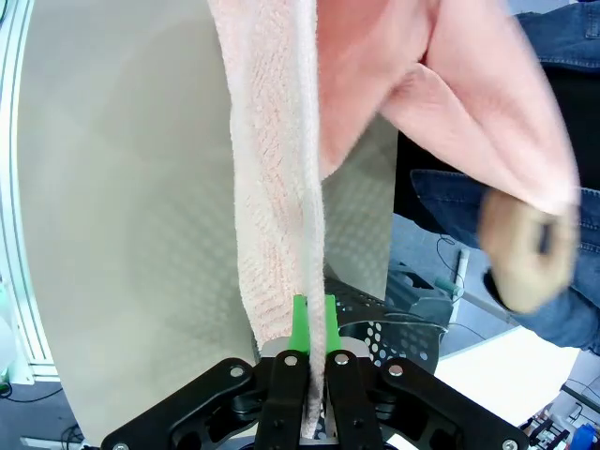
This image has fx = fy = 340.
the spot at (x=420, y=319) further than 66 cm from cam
no

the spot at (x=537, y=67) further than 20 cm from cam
yes

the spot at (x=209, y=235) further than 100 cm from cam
no

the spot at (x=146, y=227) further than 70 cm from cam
no

